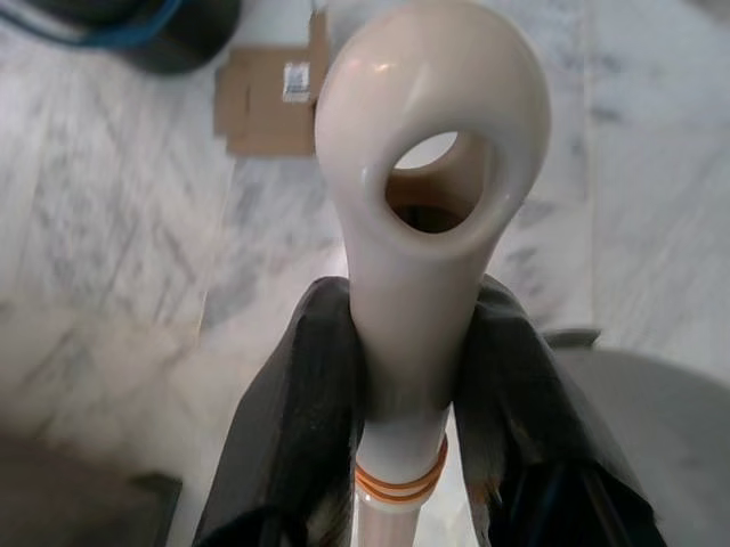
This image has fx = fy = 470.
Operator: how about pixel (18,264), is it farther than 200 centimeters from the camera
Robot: no
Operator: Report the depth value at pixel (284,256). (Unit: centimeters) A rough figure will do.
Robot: about 67 centimeters
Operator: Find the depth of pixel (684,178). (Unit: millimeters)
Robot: about 608 millimeters
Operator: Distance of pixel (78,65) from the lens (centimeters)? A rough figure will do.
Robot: about 72 centimeters
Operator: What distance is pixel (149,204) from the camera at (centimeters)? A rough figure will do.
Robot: about 70 centimeters
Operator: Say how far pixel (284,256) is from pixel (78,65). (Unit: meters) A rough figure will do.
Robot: about 0.45 meters
